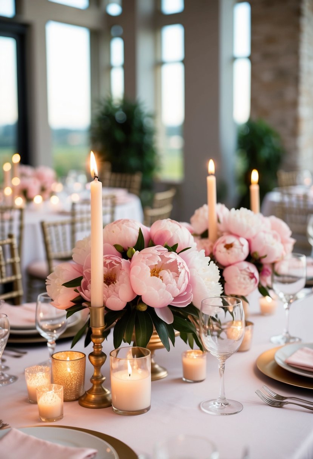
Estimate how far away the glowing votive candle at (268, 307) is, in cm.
159.3
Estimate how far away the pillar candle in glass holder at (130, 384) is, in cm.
98.5
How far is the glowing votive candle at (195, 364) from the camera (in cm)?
114.2
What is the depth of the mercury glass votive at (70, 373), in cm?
105.3
